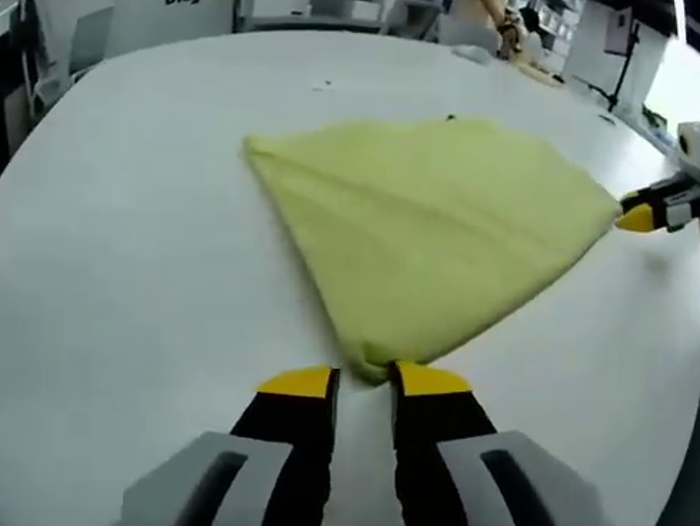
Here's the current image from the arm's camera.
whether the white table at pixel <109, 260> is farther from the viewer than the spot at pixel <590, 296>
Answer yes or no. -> No.
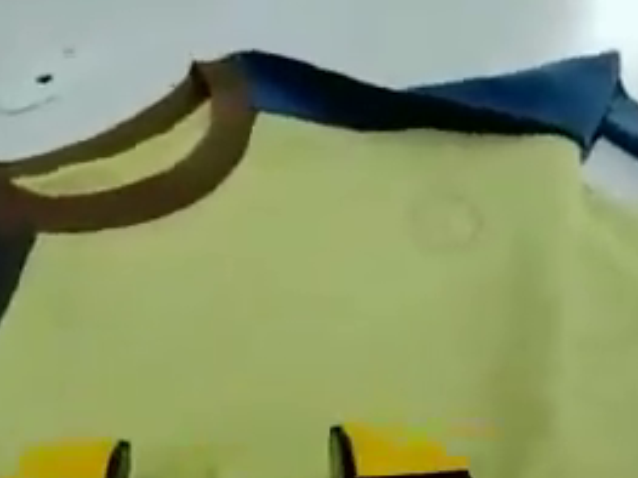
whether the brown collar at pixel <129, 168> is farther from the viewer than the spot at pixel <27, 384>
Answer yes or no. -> Yes.
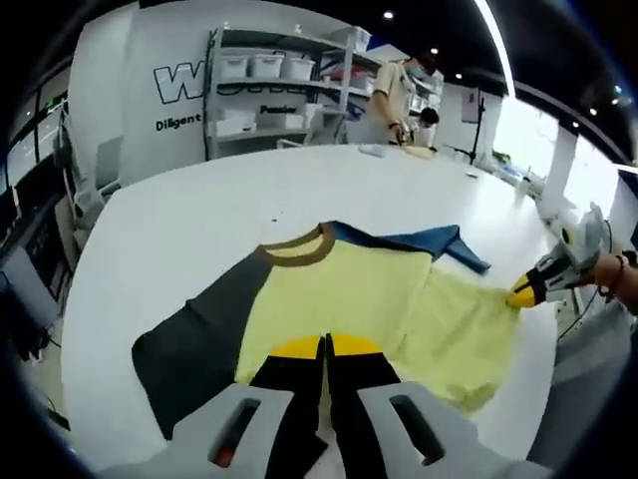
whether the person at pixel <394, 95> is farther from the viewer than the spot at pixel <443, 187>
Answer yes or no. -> Yes.
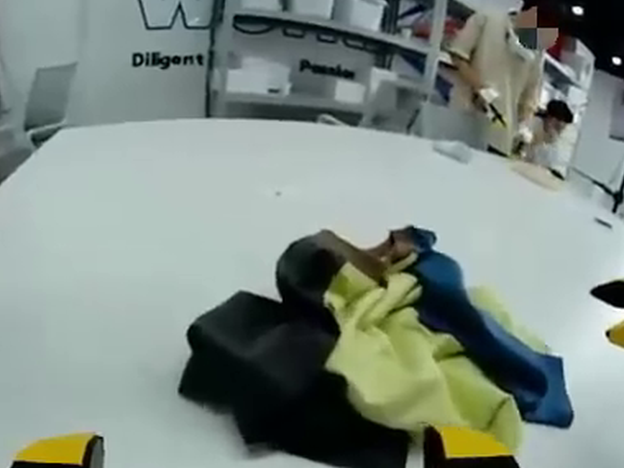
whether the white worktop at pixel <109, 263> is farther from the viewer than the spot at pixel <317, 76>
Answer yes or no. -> No.
